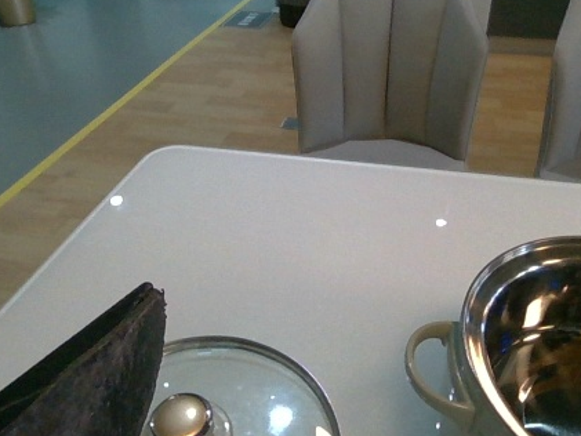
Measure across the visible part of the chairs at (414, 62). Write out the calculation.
True size ≈ 46.0 cm
Endpoints: (293, 49), (483, 70)
Size in the image = sqrt((483 - 293)^2 + (70 - 49)^2) = 191 px
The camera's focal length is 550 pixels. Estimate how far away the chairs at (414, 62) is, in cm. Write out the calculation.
Depth = focal length * true size / size in the image = 550 * 46.0 / 191 = 132.5 cm
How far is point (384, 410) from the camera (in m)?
0.474
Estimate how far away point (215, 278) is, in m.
0.626
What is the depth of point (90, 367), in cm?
7.6
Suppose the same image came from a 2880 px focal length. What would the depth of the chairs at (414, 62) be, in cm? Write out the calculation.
Depth = focal length * true size / size in the image = 2880 * 46.0 / 191 = 693.6 cm
